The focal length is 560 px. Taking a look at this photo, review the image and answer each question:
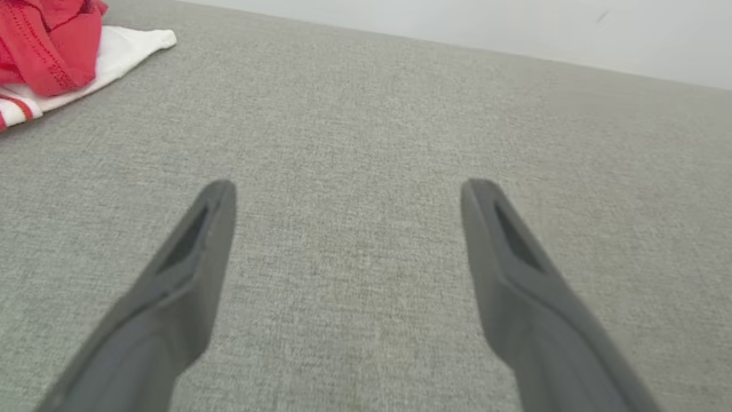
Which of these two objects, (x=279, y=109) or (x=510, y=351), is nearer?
(x=510, y=351)

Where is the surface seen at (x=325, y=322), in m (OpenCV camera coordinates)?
(-0.015, 0.043, 0.205)

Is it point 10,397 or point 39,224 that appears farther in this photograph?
point 39,224

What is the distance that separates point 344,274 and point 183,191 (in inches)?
3.28

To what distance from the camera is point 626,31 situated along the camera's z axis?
0.615 metres

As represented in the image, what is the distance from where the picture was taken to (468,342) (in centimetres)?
20.9

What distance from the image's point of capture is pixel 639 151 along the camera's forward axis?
34.4cm

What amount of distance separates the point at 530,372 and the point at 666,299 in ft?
0.642

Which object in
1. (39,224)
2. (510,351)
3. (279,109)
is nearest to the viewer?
(510,351)

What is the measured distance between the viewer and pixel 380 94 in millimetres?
343

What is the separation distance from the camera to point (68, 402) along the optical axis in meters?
0.065

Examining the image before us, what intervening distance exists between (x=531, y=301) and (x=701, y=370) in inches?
7.14

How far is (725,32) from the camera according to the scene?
61.3 cm

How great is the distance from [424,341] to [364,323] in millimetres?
23

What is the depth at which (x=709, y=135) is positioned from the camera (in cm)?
39.1

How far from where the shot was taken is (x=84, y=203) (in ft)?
0.757

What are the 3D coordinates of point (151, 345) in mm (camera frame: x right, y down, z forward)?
(-29, 19, 75)

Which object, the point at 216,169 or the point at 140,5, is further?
the point at 140,5

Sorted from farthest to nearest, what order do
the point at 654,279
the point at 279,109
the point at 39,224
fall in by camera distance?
the point at 279,109 > the point at 654,279 > the point at 39,224

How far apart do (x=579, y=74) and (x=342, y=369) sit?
1.146 ft

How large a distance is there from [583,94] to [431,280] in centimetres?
25.2

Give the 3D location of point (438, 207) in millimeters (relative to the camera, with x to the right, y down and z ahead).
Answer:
(34, 1, 262)

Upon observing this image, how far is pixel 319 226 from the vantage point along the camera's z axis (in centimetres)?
24.0
